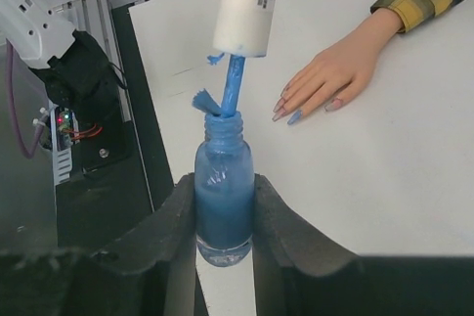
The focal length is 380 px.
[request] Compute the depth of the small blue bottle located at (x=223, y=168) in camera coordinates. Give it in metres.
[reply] 0.117 m
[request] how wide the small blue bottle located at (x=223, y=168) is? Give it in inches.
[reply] 0.7 in
